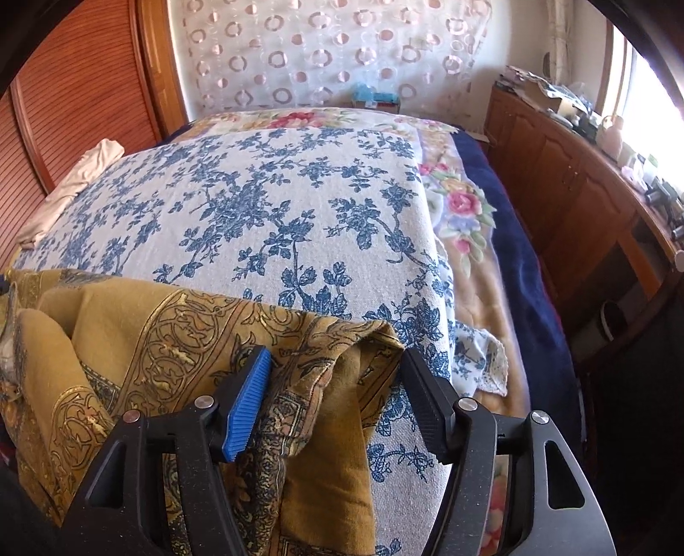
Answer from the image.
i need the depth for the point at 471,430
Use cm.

About 6.0 centimetres.

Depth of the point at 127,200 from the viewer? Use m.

About 0.238 metres.

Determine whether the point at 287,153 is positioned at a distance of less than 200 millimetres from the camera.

No.

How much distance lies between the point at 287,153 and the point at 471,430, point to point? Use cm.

About 29.1 centimetres.

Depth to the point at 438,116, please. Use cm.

About 157.1 centimetres.

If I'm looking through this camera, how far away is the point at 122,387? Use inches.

About 3.9 inches.

